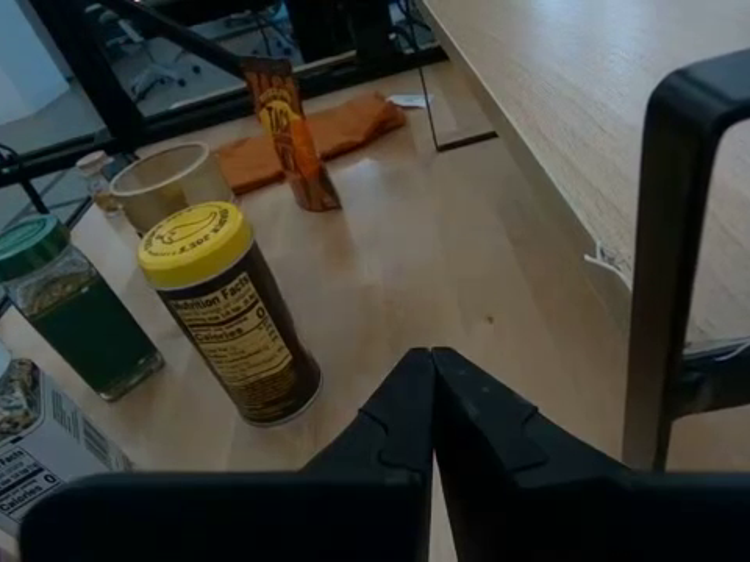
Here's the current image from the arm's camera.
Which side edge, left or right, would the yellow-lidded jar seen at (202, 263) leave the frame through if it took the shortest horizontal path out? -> left
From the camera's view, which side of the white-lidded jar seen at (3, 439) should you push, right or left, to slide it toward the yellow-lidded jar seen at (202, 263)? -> left
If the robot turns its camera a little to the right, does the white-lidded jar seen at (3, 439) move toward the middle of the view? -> no
